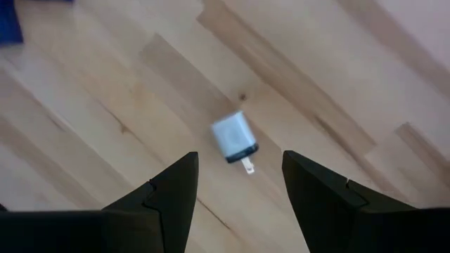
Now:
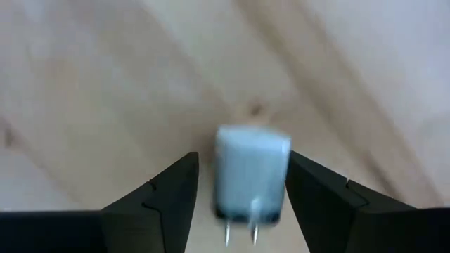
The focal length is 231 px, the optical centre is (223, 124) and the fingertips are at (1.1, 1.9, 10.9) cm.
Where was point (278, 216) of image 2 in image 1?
[257, 146]
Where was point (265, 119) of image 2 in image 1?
[249, 101]
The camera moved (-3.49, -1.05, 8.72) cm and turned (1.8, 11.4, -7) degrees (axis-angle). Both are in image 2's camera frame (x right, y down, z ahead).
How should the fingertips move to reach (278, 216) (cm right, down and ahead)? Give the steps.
In image 1: (257, 146)
Lens distortion: small
With the camera's turn undone = (257, 146) rotated by (-1.8, -11.4, 7) degrees = (208, 154)
Disparity in x = 208 - 278 = -70 px
Pixels from centre = 208 - 223 = -15 px
Depth = (focal length * move right - pixels from centre * move ahead) / disparity = (231 * (-3.49) - (-15) * 8.72) / (-70) = (-806.19 - (-130.8)) / (-70) = -675.39 / (-70) = 9.6 cm
Right of the camera = (x - centre x) * depth / focal length = (278 - 223) * 9.6 / 231 = 2.3 cm
Down from the camera = (y - centre y) * depth / focal length = (216 - 124) * 9.6 / 231 = 3.8 cm
From the fingertips = (right, down, depth) - fingertips = (2.3, 3.8, 9.6) - (1.1, 1.9, 10.9) = (1.2, 1.9, -1.3) cm
Between the fingers? maybe
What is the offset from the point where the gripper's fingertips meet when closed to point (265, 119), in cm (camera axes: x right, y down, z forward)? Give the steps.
In image 1: (249, 101)
Lens distortion: small
With the camera's turn undone = (249, 101) rotated by (-1.8, -11.4, 7) degrees = (205, 109)
Disparity in x = 205 - 265 = -60 px
Pixels from centre = 205 - 223 = -18 px
Depth = (focal length * move right - pixels from centre * move ahead) / disparity = (231 * (-3.49) - (-18) * 8.72) / (-60) = (-806.19 - (-156.96)) / (-60) = -649.23 / (-60) = 10.8 cm
Right of the camera = (x - centre x) * depth / focal length = (265 - 223) * 10.8 / 231 = 2.0 cm
Down from the camera = (y - centre y) * depth / focal length = (119 - 124) * 10.8 / 231 = -0.2 cm
From the fingertips = (right, down, depth) - fingertips = (2.0, -0.2, 10.8) - (1.1, 1.9, 10.9) = (0.9, -2.1, -0.1) cm
Between the fingers? no
